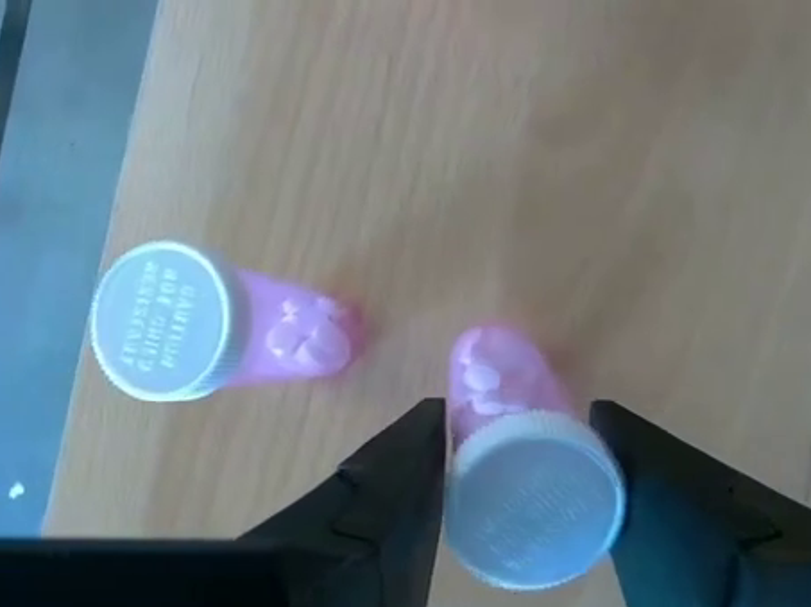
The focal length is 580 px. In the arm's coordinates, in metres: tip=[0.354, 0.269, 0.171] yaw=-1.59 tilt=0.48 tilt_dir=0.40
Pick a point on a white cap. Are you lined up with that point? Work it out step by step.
White cap: at (536, 489)
Spot straight below the gripper: (528, 428)
Error right in the image ~ 0.004 m
Error up in the image ~ -0.006 m
Image right, in the arm's axes = (cos(yaw), sin(yaw)) = (cos(-1.59), sin(-1.59)) = (-0.019, -1.000)
Image up, in the arm's axes = (-sin(yaw), cos(yaw)) = (1.000, -0.019)
Move = error right * image right + error up * image up = 0.004 * (-0.019, -1.000) + (-0.006) * (1.000, -0.019) = (-0.006, -0.004) m
Goal = tip + move = (0.354, 0.269) + (-0.006, -0.004) = (0.348, 0.265) m
Distance to move = sqrt((-0.006)**2 + (-0.004)**2) = 0.007 m
Lined up (within 0.02 m)? 0.007 < 0.02, so yes
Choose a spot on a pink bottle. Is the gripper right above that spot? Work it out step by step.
Pink bottle: at (203, 328)
Spot straight below the gripper: (528, 428)
Error right in the image ~ -0.047 m
Error up in the image ~ 0.017 m
Image right, in the arm's axes = (cos(yaw), sin(yaw)) = (cos(-1.59), sin(-1.59)) = (-0.019, -1.000)
Image up, in the arm's axes = (-sin(yaw), cos(yaw)) = (1.000, -0.019)
Move = error right * image right + error up * image up = -0.047 * (-0.019, -1.000) + 0.017 * (1.000, -0.019) = (0.018, 0.047) m
Goal = tip + move = (0.354, 0.269) + (0.018, 0.047) = (0.372, 0.316) m
Distance to move = sqrt(0.018**2 + 0.047**2) = 0.050 m
Lined up (within 0.02 m)? 0.050 >= 0.02, so no
